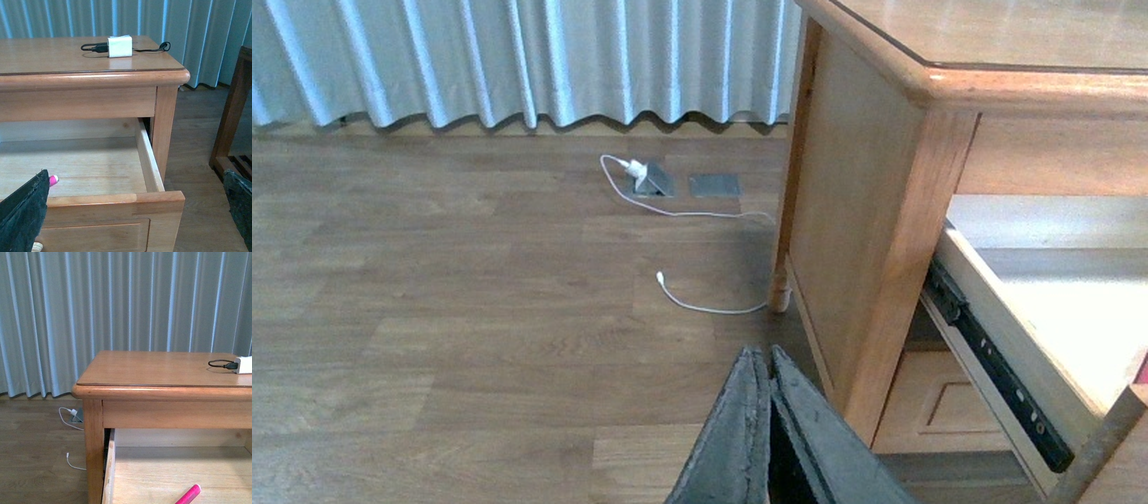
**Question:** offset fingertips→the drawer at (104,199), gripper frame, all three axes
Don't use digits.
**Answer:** Left by two centimetres, down by twelve centimetres, forward by nine centimetres.

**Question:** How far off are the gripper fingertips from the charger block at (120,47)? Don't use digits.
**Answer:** Thirty-seven centimetres.

